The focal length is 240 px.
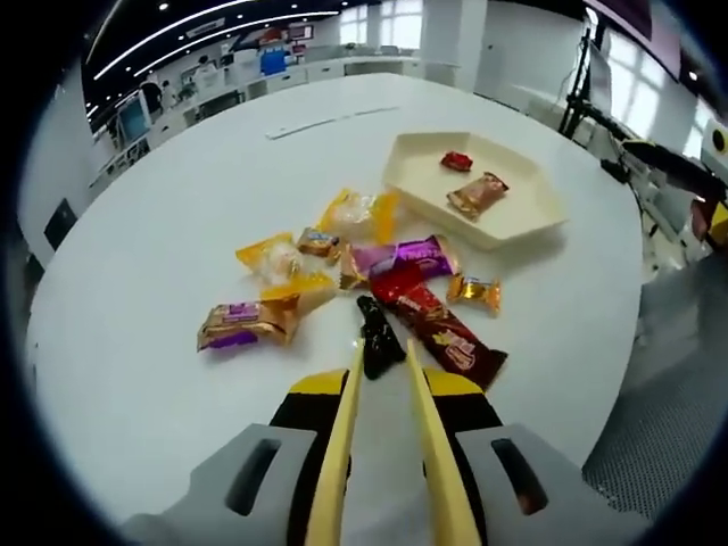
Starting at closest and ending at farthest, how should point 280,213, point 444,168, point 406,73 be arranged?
point 280,213 → point 444,168 → point 406,73

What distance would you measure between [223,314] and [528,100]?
2.37m

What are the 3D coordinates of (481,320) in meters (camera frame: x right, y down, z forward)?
(0.071, 0.036, 0.160)

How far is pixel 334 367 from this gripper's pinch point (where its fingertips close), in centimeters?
3.3

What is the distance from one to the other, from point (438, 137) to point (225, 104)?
126.19 inches

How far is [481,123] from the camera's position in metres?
0.43

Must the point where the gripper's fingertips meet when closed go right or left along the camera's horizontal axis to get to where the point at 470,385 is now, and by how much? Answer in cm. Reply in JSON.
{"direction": "right", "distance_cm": 3.8}

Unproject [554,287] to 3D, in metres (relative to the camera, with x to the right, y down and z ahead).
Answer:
(0.155, 0.016, 0.176)

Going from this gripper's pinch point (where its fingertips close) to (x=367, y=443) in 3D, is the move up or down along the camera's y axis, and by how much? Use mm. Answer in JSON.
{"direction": "down", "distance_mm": 49}

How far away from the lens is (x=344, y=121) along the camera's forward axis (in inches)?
15.63

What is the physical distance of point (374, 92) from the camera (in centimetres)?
56.8

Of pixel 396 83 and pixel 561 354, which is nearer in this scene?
pixel 561 354

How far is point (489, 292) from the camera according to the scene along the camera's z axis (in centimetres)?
16.4

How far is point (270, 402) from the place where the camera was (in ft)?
0.40

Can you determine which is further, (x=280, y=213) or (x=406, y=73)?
(x=406, y=73)

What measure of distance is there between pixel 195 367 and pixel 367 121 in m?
0.46

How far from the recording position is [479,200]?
8.54 inches

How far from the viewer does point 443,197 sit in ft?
0.78

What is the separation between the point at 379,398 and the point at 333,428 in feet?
0.24

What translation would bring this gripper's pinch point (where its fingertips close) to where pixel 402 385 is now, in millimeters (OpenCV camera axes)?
(14, 19, 9)

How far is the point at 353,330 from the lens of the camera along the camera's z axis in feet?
0.51

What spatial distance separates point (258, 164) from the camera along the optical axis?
11.68 inches

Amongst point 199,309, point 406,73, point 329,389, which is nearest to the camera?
point 329,389

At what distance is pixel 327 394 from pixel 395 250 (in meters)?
0.12

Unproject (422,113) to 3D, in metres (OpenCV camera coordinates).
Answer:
(0.087, -0.338, 0.437)

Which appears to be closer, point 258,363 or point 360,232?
point 258,363

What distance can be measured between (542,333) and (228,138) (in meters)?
0.63
